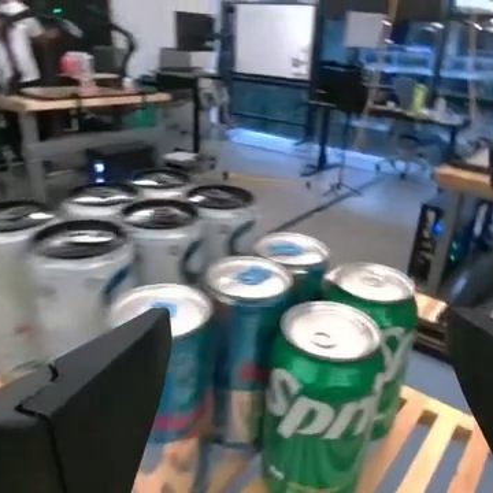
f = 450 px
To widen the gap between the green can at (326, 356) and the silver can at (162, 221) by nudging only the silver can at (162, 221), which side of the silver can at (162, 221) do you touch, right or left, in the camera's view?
right
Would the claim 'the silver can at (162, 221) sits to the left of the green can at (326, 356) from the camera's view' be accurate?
yes
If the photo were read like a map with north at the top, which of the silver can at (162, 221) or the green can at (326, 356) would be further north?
the silver can
